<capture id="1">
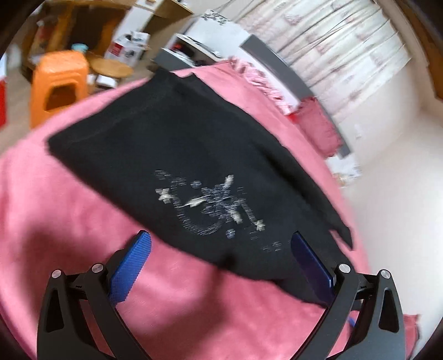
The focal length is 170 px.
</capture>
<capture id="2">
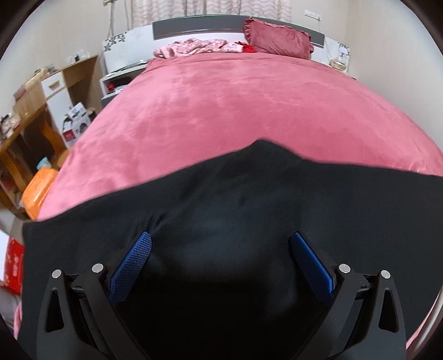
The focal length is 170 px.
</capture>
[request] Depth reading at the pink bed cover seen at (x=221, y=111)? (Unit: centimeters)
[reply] 25.0 centimeters
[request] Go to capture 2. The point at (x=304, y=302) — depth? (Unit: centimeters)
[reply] 7.9 centimeters
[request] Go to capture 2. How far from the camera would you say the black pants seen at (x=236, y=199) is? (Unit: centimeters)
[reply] 13.0 centimeters
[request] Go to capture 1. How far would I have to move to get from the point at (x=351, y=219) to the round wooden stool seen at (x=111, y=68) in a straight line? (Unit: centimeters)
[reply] 184.0 centimeters
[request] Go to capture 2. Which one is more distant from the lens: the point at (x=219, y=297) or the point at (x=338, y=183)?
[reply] the point at (x=338, y=183)
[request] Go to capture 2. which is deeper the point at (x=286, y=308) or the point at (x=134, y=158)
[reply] the point at (x=134, y=158)
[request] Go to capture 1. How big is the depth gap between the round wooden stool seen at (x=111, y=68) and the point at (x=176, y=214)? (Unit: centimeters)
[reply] 42.5 centimeters
